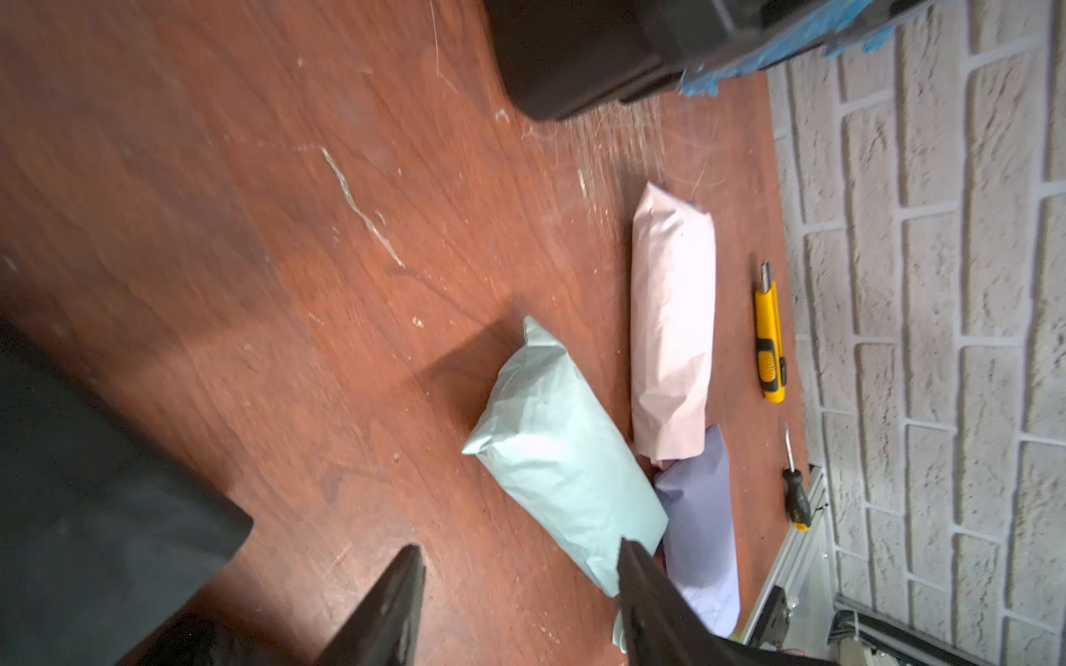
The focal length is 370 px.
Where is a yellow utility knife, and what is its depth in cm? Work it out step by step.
Location: (768, 315)
Endpoints: (760, 272), (776, 402)
Span in the image = √((776 − 760)² + (402 − 272)²) = 131 px
Actual span ≈ 14.3 cm
Depth = focal length × actual span / span in the image = 370 × 14.3 / 131 = 40.4 cm
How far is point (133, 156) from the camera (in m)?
0.120
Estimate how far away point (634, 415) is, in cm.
27.8
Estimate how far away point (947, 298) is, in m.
0.416
